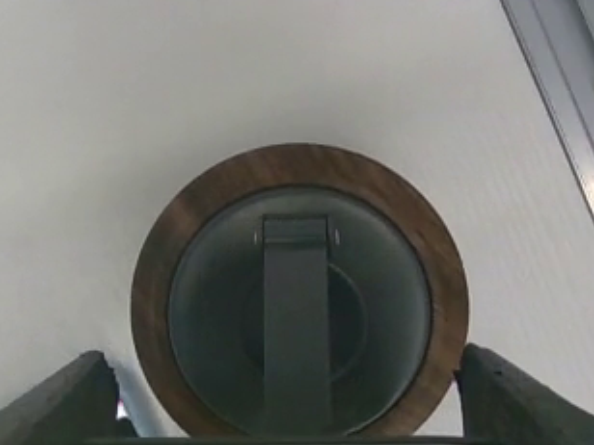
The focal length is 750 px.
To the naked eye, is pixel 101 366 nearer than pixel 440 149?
Yes

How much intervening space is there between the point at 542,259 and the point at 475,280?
2.5 cm

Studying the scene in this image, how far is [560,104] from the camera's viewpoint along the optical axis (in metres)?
0.263

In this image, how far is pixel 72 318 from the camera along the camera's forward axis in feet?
0.846

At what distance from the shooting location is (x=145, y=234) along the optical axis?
0.260 metres

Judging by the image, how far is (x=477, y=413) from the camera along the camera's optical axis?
0.133 m

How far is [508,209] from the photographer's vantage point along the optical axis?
260mm

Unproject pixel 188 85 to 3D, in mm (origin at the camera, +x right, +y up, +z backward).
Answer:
(-38, 47, -263)

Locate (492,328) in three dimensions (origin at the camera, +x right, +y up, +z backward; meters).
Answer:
(0.067, -0.037, -0.257)

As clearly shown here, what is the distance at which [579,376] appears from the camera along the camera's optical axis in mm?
257

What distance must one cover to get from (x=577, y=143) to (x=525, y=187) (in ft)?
0.079

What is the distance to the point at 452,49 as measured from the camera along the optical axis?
26.4 cm

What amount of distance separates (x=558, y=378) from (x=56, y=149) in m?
0.191

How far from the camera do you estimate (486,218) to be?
0.852 ft

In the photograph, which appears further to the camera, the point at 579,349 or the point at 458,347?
the point at 579,349

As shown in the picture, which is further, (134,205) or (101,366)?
(134,205)

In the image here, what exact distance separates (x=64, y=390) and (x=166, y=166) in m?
0.151

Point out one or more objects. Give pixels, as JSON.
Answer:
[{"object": "phone stand", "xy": [297, 297]}]
